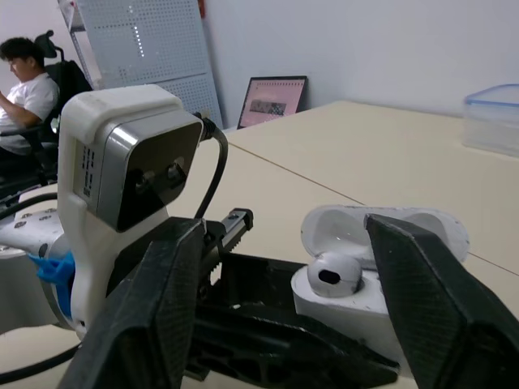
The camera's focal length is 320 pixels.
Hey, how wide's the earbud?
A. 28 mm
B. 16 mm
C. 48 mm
B
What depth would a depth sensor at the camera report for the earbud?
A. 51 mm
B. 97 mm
B
